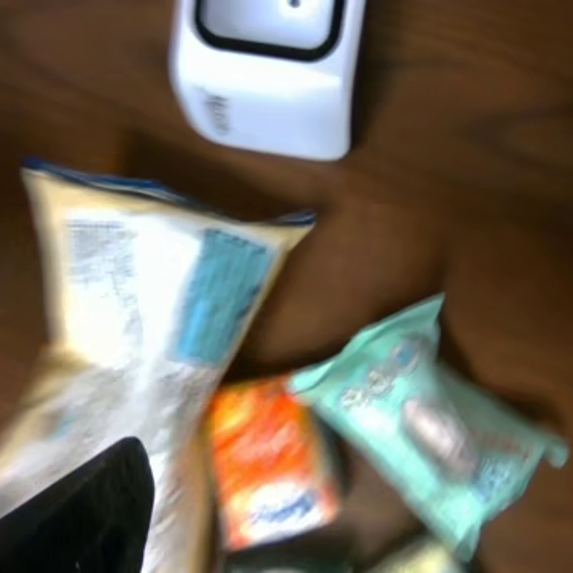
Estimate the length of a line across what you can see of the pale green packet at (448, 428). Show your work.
Real size: about 10.3 cm
Endpoints: (357, 335), (517, 497)
Size in the image = sqrt((517 - 357)^2 + (497 - 335)^2) = 228 px
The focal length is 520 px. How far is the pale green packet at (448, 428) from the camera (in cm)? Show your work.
Distance = focal length * real size / size in the image = 520 * 10.3 / 228 = 23.5 cm
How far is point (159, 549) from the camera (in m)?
0.221
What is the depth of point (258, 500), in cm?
23.8
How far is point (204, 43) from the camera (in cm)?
24.7
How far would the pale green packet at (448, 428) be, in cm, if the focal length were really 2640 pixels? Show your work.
Distance = focal length * real size / size in the image = 2640 * 10.3 / 228 = 119.3 cm
